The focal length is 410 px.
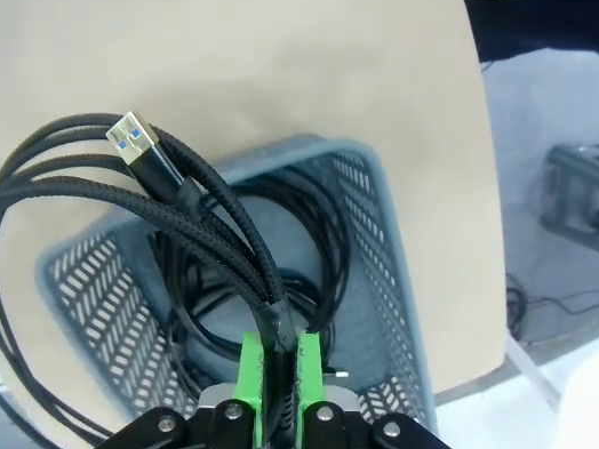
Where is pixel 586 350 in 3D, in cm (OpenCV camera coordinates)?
(132.8, 56.2, 153.3)

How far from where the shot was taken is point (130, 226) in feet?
1.12

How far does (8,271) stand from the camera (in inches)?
13.72

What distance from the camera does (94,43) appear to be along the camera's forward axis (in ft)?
0.96

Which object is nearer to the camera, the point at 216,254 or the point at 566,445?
the point at 216,254

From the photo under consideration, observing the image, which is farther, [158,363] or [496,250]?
[496,250]

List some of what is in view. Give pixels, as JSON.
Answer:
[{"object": "coiled black cable", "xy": [114, 191]}]

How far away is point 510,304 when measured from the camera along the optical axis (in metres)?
1.45

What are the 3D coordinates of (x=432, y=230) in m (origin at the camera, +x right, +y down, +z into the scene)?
(0.126, 0.005, 0.380)

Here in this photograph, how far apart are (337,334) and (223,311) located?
0.12 metres

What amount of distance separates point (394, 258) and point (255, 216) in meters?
0.15

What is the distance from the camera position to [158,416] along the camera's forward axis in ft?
0.31

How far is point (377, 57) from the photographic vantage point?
1.059 feet

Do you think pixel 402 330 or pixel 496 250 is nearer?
pixel 402 330

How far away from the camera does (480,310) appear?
418 millimetres

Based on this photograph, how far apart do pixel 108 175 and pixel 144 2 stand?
14.9 cm

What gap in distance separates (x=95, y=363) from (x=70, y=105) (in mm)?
212

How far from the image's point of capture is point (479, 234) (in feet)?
1.27
